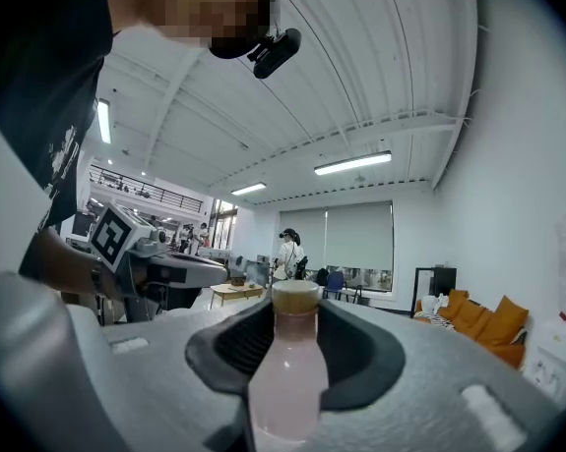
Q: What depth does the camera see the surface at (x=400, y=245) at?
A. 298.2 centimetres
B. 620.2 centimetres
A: A
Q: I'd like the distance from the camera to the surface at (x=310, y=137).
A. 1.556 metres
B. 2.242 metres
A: B
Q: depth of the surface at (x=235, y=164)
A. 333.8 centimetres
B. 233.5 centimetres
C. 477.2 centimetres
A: A
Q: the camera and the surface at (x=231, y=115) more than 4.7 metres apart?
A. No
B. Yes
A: A
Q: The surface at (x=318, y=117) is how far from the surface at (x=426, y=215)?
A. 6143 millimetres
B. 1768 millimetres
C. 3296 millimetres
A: C
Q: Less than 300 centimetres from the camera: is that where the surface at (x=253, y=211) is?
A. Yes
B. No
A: B
